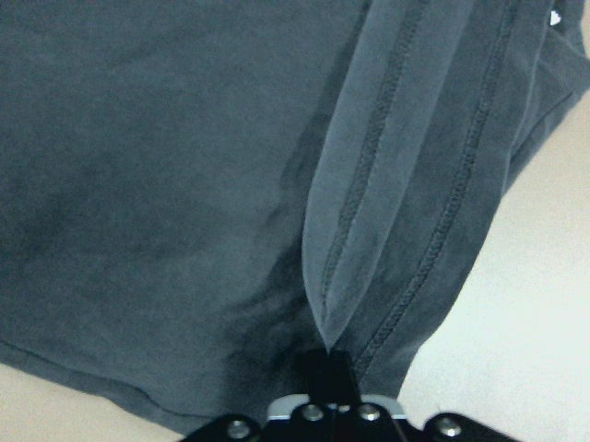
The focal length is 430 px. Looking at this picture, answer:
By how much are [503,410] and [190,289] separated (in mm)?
163

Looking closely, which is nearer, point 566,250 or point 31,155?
point 31,155

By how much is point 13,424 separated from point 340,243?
0.133 m

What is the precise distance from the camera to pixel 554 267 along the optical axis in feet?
0.729

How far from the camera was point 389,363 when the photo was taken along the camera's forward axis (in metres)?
0.170

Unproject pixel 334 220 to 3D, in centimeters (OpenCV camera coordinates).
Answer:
(1.5, 0.0, 17.2)

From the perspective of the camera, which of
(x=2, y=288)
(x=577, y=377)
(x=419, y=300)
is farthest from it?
(x=577, y=377)

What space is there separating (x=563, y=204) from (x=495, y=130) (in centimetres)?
7.3

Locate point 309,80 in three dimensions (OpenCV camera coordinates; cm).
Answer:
(0.5, -5.8, 17.8)

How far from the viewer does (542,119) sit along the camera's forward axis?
0.207 m

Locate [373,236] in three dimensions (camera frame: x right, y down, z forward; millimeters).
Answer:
(31, 7, 172)

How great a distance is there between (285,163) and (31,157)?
9.2 cm

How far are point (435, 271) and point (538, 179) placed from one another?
94mm

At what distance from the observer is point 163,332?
6.05 inches

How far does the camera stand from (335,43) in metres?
0.181

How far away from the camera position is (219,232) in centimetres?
16.2

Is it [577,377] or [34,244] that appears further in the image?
[577,377]

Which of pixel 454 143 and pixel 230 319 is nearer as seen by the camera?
pixel 230 319

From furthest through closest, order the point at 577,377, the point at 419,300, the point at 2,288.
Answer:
the point at 577,377
the point at 419,300
the point at 2,288

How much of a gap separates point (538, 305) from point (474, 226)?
74 mm

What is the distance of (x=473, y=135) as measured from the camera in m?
0.187

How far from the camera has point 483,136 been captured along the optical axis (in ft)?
0.616

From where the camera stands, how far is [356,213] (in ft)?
0.566
